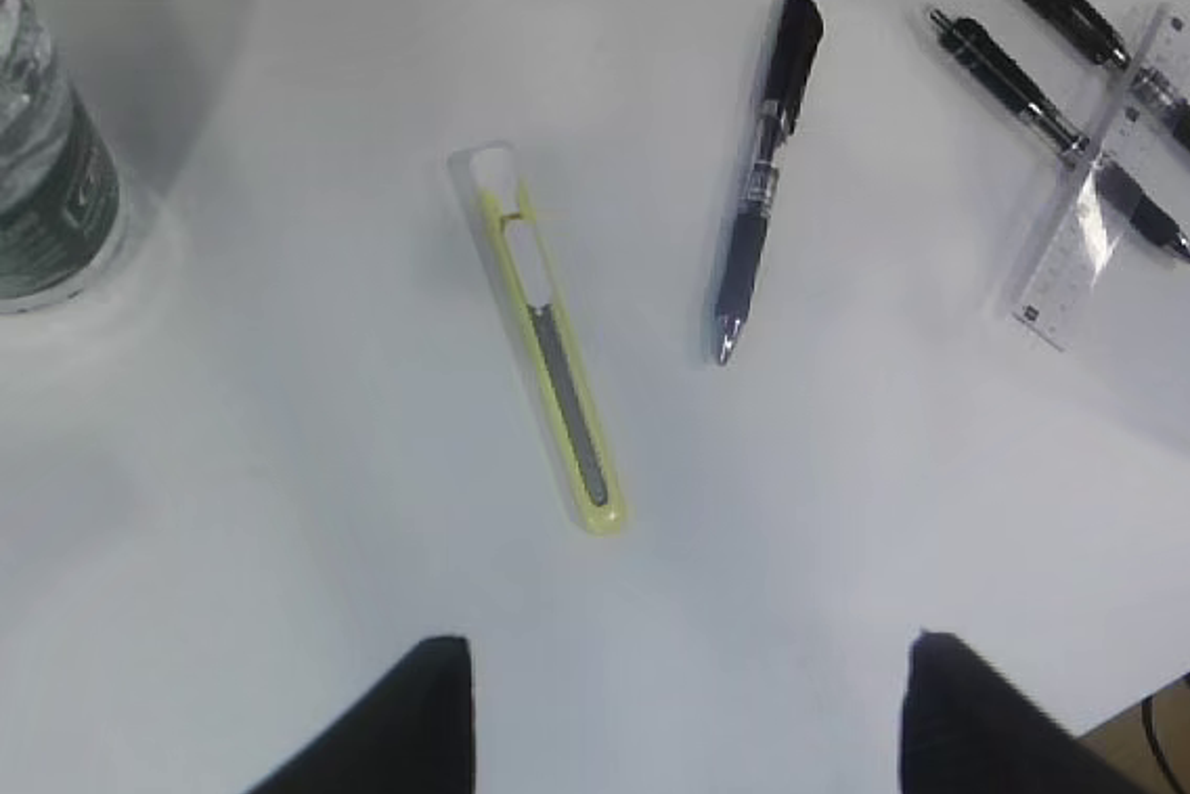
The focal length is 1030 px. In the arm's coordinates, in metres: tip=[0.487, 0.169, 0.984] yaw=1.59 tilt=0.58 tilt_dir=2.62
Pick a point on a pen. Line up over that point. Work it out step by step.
Pen: at (803, 26)
Where the gripper would land: (463, 616)
Error right in the picture ≈ 0.112 m
Error up in the picture ≈ 0.210 m
Picture right, in the arm's axes = (cos(yaw), sin(yaw)) = (cos(1.59), sin(1.59)) = (-0.019, 1.000)
Picture up, in the arm's axes = (-sin(yaw), cos(yaw)) = (-1.000, -0.019)
Move = error right × picture right + error up × picture up = 0.112 × (-0.019, 1.000) + 0.210 × (-1.000, -0.019) = (-0.212, 0.108) m
New position = tip + move = (0.487, 0.169) + (-0.212, 0.108) = (0.275, 0.277) m
Length of the move = √((-0.212)² + 0.108²) = 0.238 m
Lined up to begin with (within 0.02 m)? 0.238 ≥ 0.02, so no
